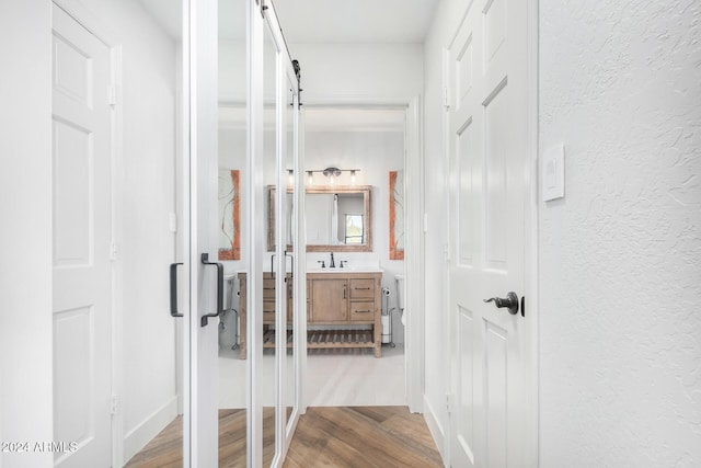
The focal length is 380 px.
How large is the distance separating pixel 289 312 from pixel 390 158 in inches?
102

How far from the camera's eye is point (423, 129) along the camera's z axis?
2.46 m

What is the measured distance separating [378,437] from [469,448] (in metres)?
0.73

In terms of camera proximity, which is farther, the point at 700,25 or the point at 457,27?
the point at 457,27

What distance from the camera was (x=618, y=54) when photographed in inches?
24.9

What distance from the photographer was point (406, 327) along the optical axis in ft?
8.36

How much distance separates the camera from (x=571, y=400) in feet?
2.61

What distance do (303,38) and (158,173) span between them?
6.98 ft

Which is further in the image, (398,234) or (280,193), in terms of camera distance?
(398,234)

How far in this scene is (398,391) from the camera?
110 inches

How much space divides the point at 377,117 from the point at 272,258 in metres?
2.69

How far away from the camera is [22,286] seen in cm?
43

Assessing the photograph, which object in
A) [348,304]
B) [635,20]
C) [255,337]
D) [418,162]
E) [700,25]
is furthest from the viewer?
[348,304]

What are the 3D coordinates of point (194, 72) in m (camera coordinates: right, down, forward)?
(-0.35, -0.36, 0.84)

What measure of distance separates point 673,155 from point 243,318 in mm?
1151

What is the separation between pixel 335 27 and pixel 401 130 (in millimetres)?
2026

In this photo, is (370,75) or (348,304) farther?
(348,304)

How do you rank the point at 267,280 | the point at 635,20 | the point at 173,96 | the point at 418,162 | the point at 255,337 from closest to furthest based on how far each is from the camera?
the point at 635,20
the point at 173,96
the point at 255,337
the point at 267,280
the point at 418,162

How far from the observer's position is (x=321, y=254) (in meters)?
4.25

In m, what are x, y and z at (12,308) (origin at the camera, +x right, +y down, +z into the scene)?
(-0.37, 0.08, 0.42)

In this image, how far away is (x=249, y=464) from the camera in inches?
48.9

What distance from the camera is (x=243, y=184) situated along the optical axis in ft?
4.01

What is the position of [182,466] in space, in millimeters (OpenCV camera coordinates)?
(-360, 497, 804)
